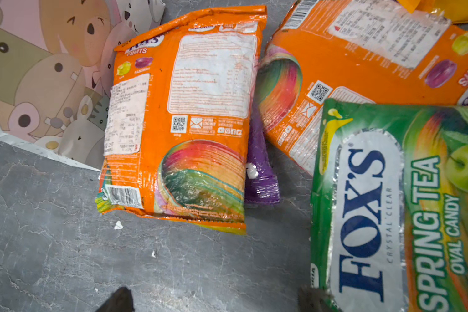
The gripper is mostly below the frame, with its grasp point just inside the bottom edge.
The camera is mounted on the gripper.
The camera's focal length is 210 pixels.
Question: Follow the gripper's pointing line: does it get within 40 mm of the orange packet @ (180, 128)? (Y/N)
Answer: N

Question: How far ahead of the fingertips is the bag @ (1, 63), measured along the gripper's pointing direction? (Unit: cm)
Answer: Approximately 8.3 cm.

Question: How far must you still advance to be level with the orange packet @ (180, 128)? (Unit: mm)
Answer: I'd say 87 mm.

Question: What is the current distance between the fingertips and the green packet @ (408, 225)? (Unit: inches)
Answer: 4.2 in, roughly.

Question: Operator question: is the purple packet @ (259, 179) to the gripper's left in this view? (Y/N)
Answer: N

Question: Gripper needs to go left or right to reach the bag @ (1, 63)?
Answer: From what I can see, left.

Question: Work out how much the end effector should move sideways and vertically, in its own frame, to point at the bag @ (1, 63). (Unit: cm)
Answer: Move 12.6 cm left and 8.8 cm up.

